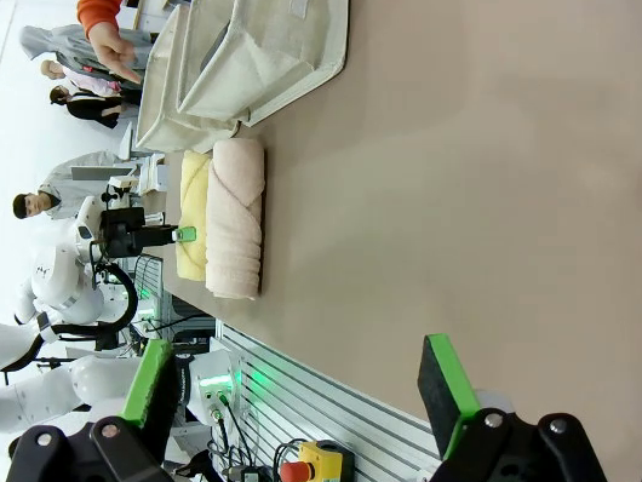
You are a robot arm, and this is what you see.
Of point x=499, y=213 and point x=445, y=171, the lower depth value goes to point x=499, y=213.
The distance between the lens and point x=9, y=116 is 405.5 cm.
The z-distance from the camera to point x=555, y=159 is 23.8 cm.
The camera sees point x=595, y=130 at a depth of 21.4 cm.
